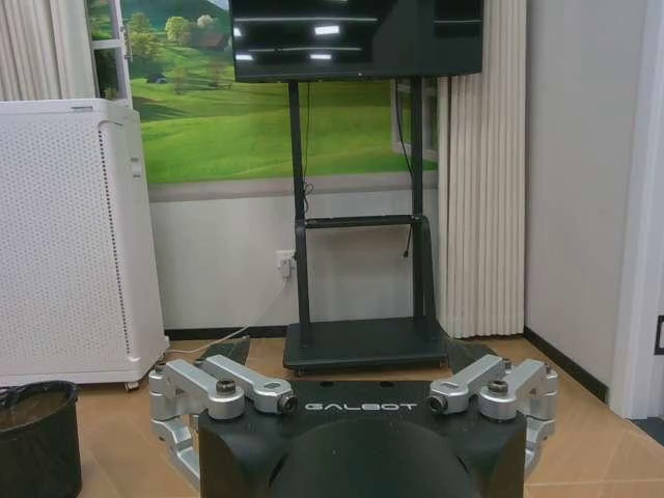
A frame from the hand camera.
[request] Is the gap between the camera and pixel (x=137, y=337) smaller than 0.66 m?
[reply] No
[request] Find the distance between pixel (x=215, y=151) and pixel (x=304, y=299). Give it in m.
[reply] approx 0.80 m
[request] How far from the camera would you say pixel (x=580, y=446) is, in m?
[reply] The depth is 1.14 m.
